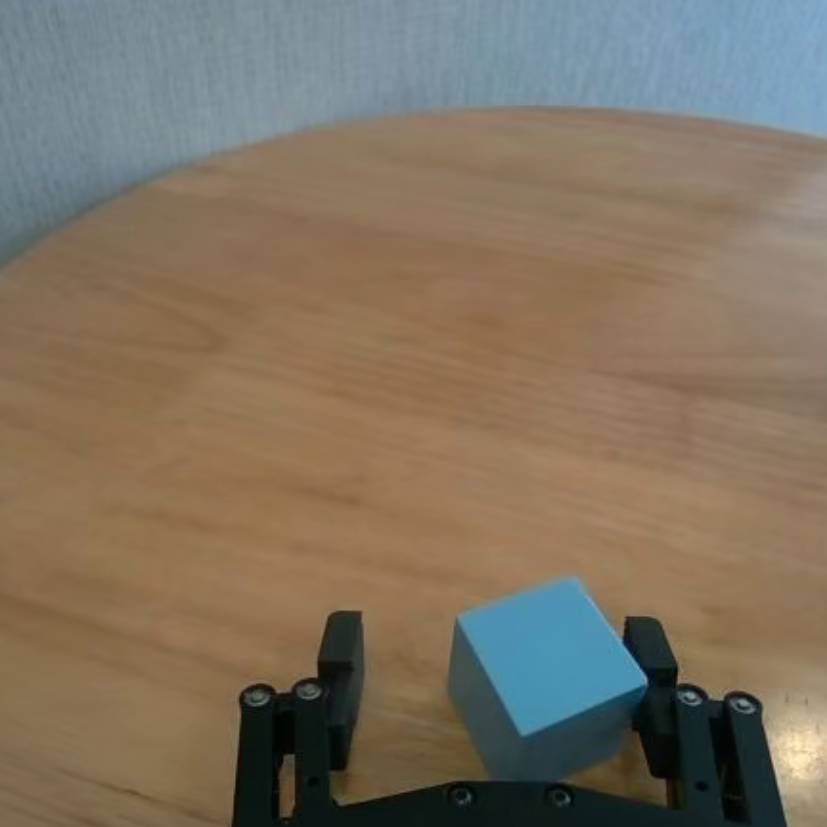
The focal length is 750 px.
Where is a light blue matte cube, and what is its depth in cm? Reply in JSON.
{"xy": [546, 686], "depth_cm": 14.8}
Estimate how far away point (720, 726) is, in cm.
14.3
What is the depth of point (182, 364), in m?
0.268
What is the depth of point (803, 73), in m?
0.905
